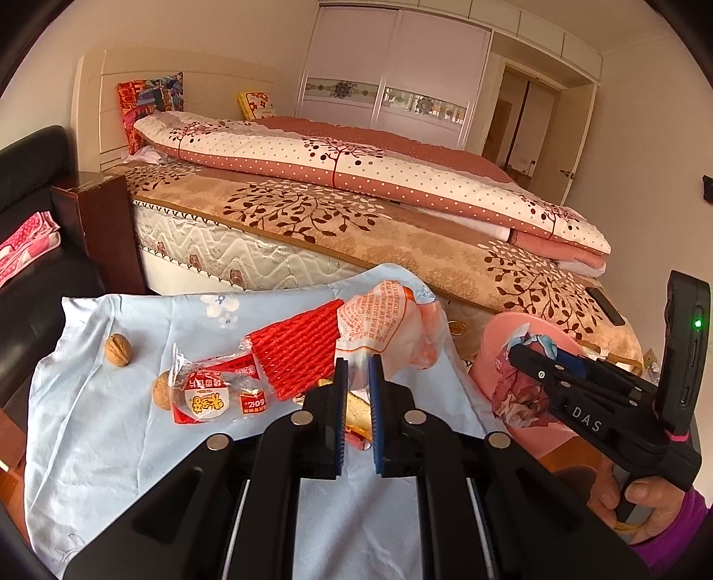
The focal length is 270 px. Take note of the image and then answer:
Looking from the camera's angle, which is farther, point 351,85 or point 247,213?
point 351,85

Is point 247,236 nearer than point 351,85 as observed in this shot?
Yes

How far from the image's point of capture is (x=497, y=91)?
2122mm

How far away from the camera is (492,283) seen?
50.0 centimetres

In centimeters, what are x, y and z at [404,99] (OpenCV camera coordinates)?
(44.6, -183.8, 210.0)

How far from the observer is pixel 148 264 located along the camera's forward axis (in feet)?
2.368

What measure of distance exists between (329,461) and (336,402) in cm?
2.5

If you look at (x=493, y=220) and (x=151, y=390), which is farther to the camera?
(x=493, y=220)

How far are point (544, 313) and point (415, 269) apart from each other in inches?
11.59

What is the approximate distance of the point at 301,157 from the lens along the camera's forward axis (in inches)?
26.98

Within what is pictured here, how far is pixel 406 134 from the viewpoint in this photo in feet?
7.483

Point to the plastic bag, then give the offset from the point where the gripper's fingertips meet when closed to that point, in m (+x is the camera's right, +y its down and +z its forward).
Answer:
[388,326], offset (0.016, -0.018, 0.008)

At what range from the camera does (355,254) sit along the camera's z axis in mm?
514

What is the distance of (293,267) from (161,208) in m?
0.441

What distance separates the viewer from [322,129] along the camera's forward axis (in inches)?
54.09

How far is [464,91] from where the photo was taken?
1.891 meters

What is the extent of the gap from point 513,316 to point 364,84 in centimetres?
271.0

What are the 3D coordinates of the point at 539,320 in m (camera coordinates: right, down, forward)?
(0.301, 0.043, 0.380)
